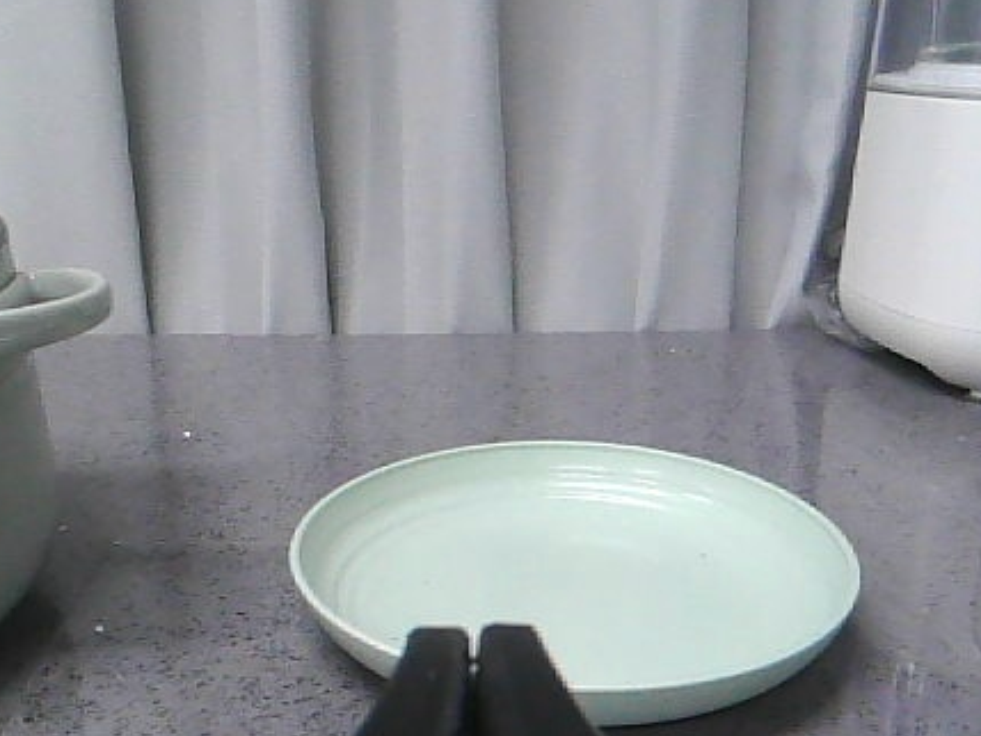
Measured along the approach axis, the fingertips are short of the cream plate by 27.5 centimetres.
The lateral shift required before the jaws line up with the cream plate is 7.8 centimetres to the right.
